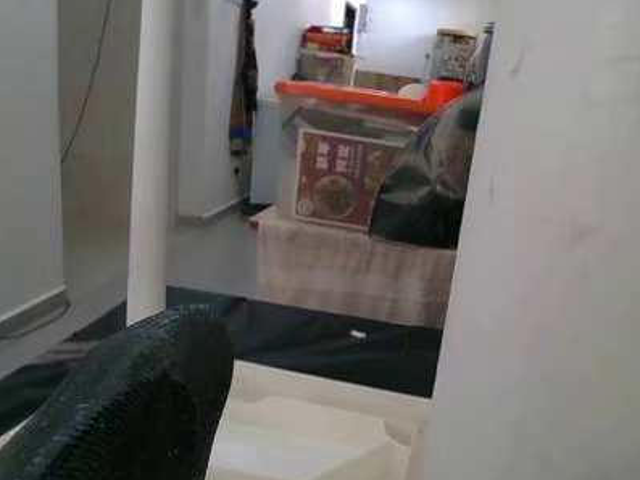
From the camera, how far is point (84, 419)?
6.8 cm

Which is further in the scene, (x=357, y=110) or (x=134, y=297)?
(x=357, y=110)

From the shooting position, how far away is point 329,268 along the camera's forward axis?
136.7 centimetres

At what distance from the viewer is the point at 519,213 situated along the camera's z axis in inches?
2.39

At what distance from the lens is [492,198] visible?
0.063 m

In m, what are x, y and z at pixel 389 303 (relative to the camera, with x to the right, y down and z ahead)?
(0.145, 0.132, 1.337)

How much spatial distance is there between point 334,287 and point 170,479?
1295 mm

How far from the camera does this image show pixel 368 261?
1339mm

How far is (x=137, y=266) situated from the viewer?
59.9 cm

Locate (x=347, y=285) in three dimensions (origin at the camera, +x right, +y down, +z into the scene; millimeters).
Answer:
(61, 96, 1361)

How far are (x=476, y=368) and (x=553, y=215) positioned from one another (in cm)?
1.8

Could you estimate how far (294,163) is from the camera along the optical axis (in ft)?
4.553

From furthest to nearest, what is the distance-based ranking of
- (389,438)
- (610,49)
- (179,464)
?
(389,438), (179,464), (610,49)

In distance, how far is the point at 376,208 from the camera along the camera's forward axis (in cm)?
132.7

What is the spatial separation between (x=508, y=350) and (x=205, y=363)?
43 millimetres

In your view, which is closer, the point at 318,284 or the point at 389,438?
the point at 389,438

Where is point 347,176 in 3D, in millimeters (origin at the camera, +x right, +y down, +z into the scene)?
(60, -129, 1350)

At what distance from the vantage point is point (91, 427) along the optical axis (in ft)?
0.223

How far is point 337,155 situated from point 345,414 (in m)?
0.841

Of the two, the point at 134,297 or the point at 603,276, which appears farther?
the point at 134,297

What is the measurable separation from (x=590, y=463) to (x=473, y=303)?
0.74 inches

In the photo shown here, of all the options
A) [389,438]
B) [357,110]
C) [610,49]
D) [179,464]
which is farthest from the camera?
[357,110]
